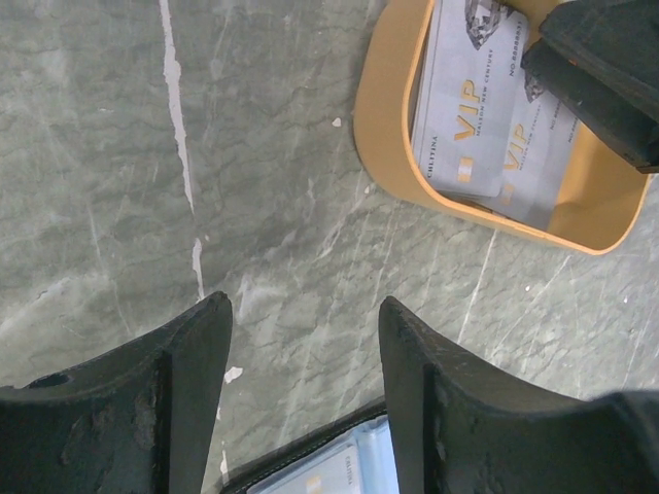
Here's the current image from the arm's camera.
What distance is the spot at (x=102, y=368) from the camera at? The depth of the spot at (x=102, y=368) is 3.2 inches.
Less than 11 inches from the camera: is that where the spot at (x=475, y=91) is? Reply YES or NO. YES.
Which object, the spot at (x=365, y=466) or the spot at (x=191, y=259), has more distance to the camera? Between the spot at (x=365, y=466) and the spot at (x=191, y=259), the more distant from the lens is the spot at (x=365, y=466).
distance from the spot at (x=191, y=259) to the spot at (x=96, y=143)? Straight-line distance, the spot at (x=191, y=259) to the spot at (x=96, y=143): 2.2 inches.
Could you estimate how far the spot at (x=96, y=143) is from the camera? The distance from the camera to the spot at (x=96, y=143) comes out to 6.0 inches.
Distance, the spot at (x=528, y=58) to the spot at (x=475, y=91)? From the spot at (x=528, y=58) to the spot at (x=475, y=91) it is 1.4 inches.
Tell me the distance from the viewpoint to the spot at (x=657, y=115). As far as I can tell, the spot at (x=657, y=115) is 6.5 inches from the camera.
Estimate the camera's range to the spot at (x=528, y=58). Along the camera's viewing axis, the spot at (x=528, y=58) is 8.3 inches out.
